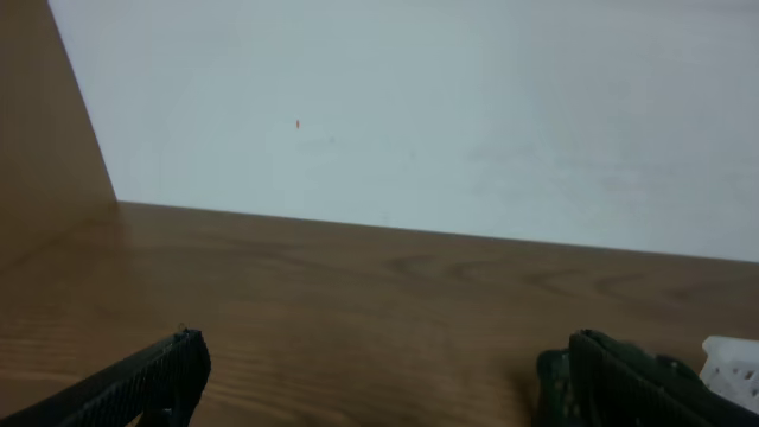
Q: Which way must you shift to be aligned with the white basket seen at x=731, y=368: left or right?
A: right
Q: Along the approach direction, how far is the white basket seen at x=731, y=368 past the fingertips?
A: 0.174 m
